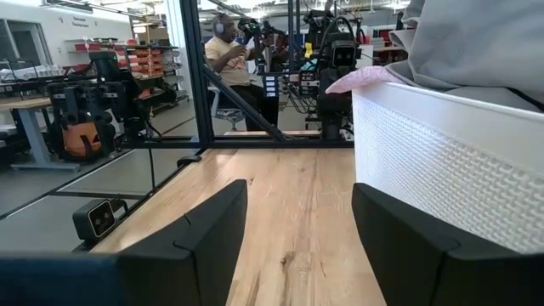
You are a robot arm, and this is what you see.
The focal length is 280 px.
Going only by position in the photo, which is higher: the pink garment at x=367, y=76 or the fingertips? The pink garment at x=367, y=76 is higher in the photo.
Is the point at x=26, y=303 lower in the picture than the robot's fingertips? Yes.
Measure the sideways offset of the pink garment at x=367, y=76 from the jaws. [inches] Close to 3.2 in right.
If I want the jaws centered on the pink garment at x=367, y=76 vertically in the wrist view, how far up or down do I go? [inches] Target offset 1.3 in up.
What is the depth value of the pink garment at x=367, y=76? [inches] I'd say 10.5 in.
